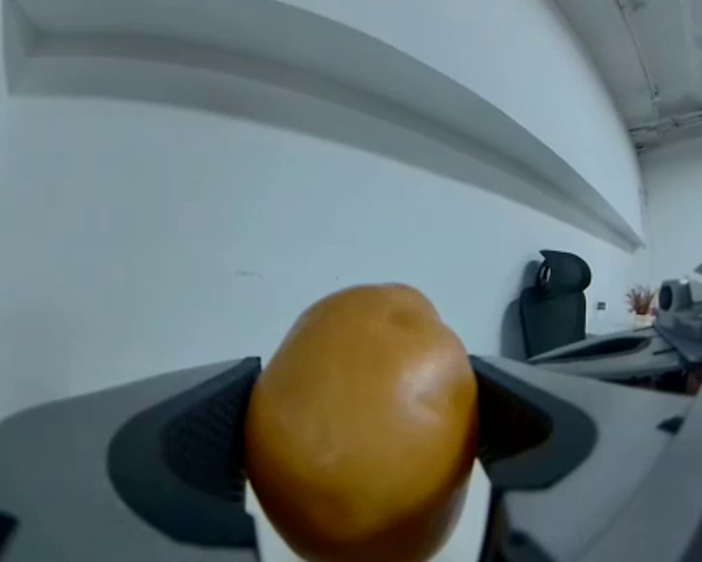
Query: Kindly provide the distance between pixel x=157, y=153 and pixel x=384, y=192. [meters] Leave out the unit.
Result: 0.456
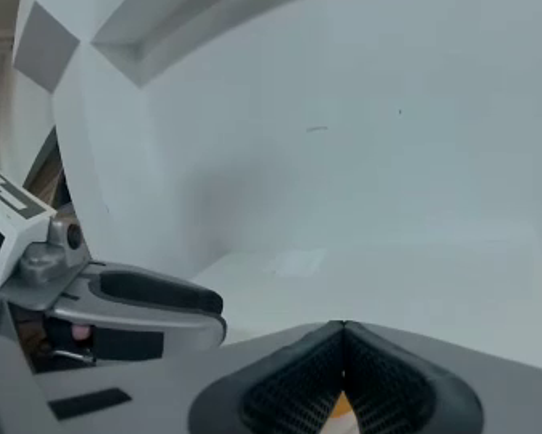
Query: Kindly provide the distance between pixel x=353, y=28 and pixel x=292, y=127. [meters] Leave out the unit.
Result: 0.235
